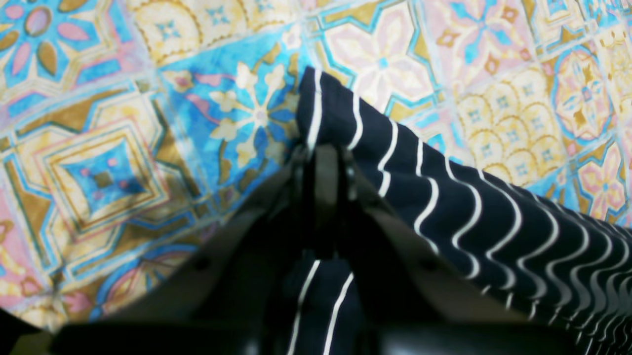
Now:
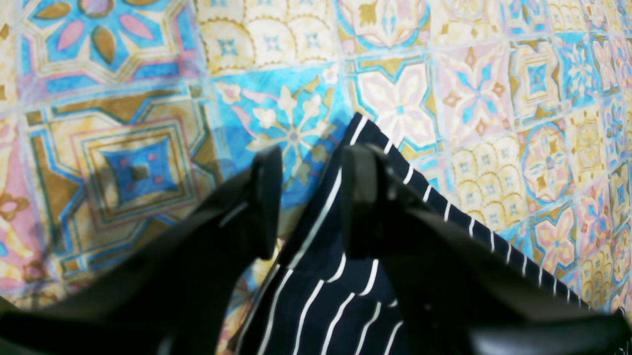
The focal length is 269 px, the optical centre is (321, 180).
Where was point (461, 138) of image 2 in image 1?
[466, 82]
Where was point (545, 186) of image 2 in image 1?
[585, 121]
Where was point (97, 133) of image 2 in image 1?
[54, 147]
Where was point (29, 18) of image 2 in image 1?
out of view
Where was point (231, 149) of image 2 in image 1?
[194, 141]
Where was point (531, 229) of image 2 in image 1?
[573, 174]
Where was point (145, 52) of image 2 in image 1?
[84, 54]
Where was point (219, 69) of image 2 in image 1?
[164, 57]
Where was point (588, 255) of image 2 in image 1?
out of view
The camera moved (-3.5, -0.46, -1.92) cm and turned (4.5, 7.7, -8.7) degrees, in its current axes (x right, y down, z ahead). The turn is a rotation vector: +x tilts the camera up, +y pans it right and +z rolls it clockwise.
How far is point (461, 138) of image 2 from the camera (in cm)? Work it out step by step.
Same point in image 1: (466, 82)
Lens distortion: small
Corrected for the turn = (466, 82) rotated by (-4.5, -7.7, 8.7) degrees = (430, 129)
Disparity in x = 430 - 461 = -31 px
Pixels from centre = 430 - 321 = 109 px
Depth = (focal length * move right - pixels from centre * move ahead) / disparity = (269 * (-3.5) - 109 * (-1.92)) / (-31) = (-941.5 - (-209.28)) / (-31) = -732.22 / (-31) = 23.6 cm
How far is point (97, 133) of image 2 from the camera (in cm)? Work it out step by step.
Same point in image 1: (54, 147)
Lens distortion: small
Corrected for the turn = (54, 147) rotated by (-4.5, -7.7, 8.7) degrees = (-16, 116)
Disparity in x = -16 - 97 = -113 px
Pixels from centre = -16 - 321 = -337 px
Depth = (focal length * move right - pixels from centre * move ahead) / disparity = (269 * (-3.5) - (-337) * (-1.92)) / (-113) = (-941.5 - 647.04) / (-113) = -1588.54 / (-113) = 14.1 cm
